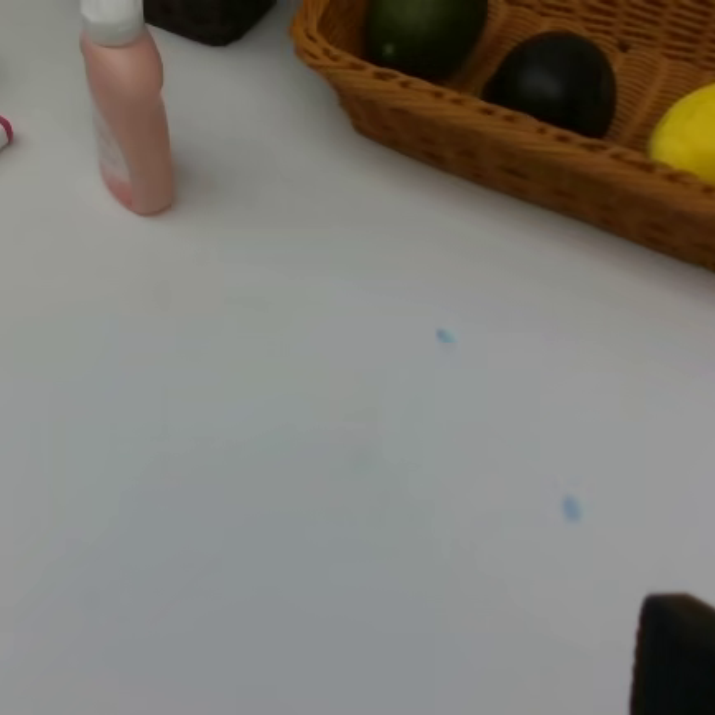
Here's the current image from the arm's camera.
* **the dark green round fruit at pixel 556,78 → the pink bottle at pixel 122,61 length (cm):** 20.4
* **the dark green round fruit at pixel 556,78 est. width (cm):** 5.6
* **front-most of the dark green round fruit at pixel 556,78, the orange-tan basket at pixel 669,48:** dark green round fruit
